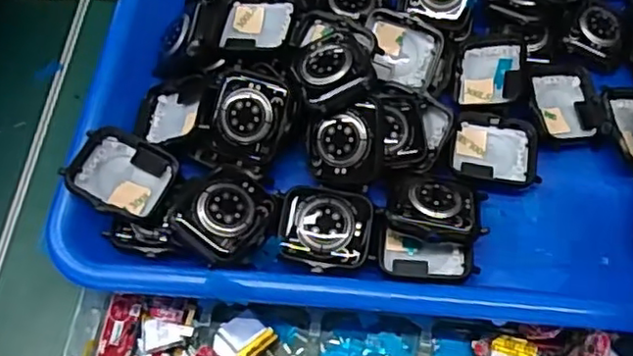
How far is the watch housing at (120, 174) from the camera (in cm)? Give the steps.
Opposite edges: (77, 152), (166, 198)
True span ≈ 4.4 cm
Span in pixels = √((166 - 77)² + (198 - 152)²) = 100 px
Focal length ≈ 630 px
Distance = focal length · true span / span in pixels = 630 · 4.4 / 100 = 27.7 cm
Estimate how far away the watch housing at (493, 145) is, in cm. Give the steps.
Opposite edges: (451, 149), (537, 149)
True span ≈ 4.2 cm
Span in pixels = 537 - 451 = 86 px
Distance = focal length · true span / span in pixels = 630 · 4.2 / 86 = 30.8 cm
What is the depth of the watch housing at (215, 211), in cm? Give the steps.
Opposite edges: (183, 187), (260, 245)
True span ≈ 4.2 cm
Span in pixels = √((260 - 183)² + (245 - 187)²) = 96 px
Distance = focal length · true span / span in pixels = 630 · 4.2 / 96 = 27.6 cm
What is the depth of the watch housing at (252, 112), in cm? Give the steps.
Opposite edges: (263, 75), (242, 158)
True span ≈ 4.0 cm
Span in pixels = √((263 - 242)² + (158 - 75)²) = 86 px
Distance = focal length · true span / span in pixels = 630 · 4.0 / 86 = 29.3 cm
